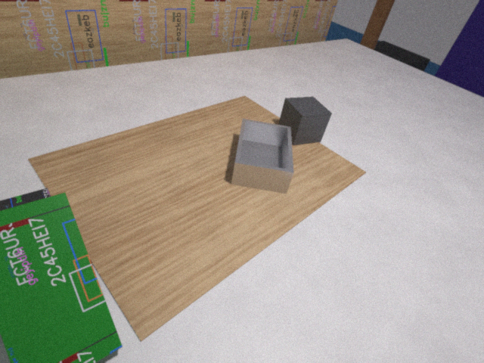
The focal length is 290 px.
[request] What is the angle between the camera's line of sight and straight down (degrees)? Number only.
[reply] 48
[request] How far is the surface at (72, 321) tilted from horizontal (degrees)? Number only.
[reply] 35
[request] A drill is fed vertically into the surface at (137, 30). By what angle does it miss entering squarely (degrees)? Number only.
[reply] 90
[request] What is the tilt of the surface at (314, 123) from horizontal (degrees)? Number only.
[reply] 90
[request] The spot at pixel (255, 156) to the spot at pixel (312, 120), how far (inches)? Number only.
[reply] 4
